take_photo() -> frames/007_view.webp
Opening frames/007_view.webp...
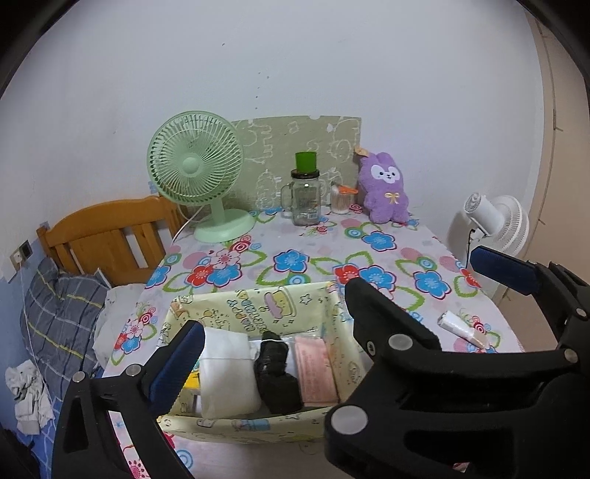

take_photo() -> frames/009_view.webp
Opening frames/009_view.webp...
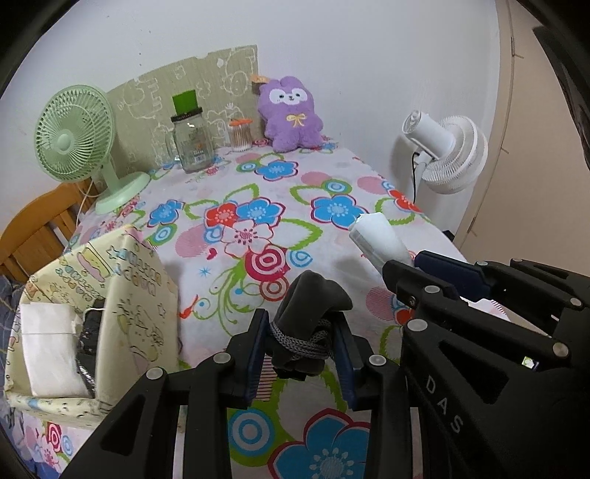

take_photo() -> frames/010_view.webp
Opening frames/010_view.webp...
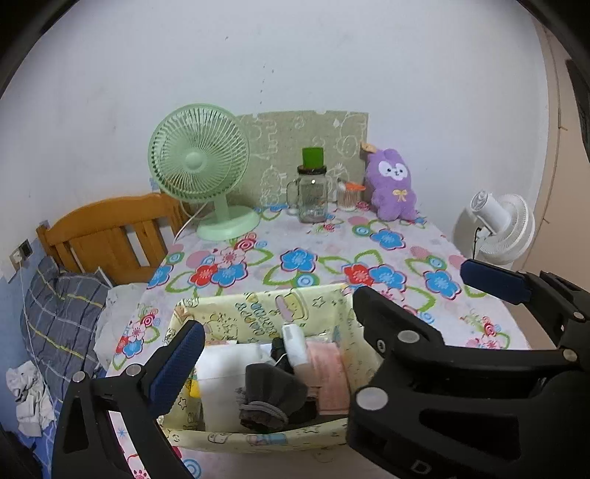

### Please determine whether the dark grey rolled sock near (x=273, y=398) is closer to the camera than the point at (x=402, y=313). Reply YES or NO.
NO

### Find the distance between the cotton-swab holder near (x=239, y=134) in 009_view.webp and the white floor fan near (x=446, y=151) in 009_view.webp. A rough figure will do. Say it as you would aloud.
Fifty-nine centimetres

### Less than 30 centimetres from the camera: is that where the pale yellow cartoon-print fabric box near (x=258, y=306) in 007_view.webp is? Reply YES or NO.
YES

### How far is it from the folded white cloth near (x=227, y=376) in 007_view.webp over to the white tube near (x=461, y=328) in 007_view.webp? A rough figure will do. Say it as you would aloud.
Thirty-three centimetres

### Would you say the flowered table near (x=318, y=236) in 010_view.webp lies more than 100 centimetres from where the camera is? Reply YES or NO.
NO

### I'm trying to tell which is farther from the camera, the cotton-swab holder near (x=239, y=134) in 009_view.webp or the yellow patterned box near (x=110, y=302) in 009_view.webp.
The cotton-swab holder

